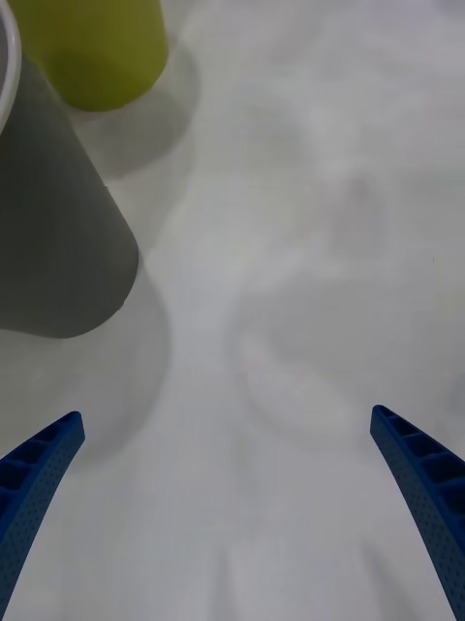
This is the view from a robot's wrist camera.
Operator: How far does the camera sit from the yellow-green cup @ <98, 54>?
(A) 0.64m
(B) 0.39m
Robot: B
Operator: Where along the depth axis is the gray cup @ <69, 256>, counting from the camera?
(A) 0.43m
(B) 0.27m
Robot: B
